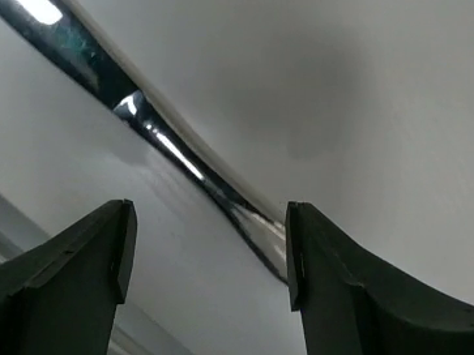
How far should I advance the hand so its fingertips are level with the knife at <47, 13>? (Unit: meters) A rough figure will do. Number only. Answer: 0.03
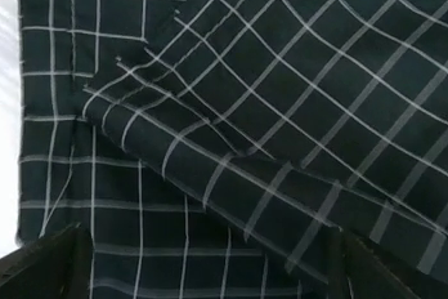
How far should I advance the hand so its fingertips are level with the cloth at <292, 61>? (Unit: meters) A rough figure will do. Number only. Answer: 0.08
